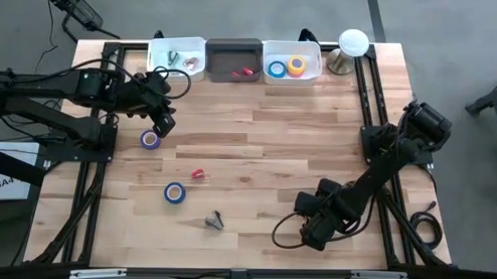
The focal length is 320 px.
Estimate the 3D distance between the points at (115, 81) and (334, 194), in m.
0.544
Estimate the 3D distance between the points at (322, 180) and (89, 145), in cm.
67.4
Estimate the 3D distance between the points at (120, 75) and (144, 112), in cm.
11.9
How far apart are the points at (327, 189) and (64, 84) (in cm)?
71.4
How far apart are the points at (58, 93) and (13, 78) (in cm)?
10.2
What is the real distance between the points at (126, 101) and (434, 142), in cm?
64.1
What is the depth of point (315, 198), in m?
0.857
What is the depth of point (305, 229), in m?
0.757
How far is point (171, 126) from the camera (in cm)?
74.3
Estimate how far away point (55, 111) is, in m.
0.832
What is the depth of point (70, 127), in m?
0.866
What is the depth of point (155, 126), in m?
0.756
